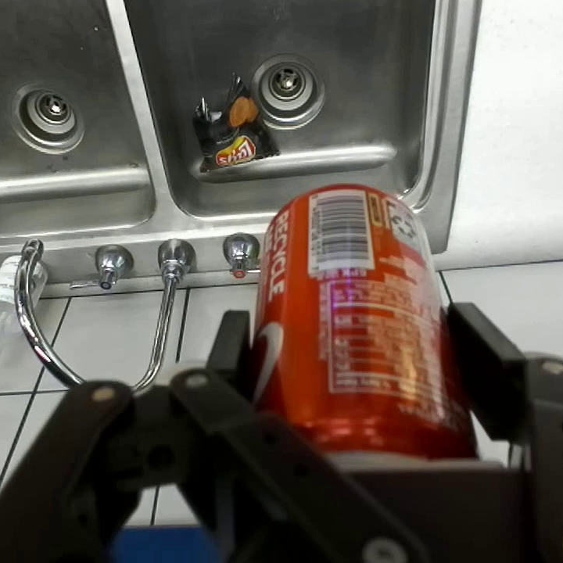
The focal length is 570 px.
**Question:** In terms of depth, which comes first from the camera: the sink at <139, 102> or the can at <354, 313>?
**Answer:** can

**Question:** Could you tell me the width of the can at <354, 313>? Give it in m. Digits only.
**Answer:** 0.049

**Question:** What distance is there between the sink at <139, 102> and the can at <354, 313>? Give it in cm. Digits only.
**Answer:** 67.3

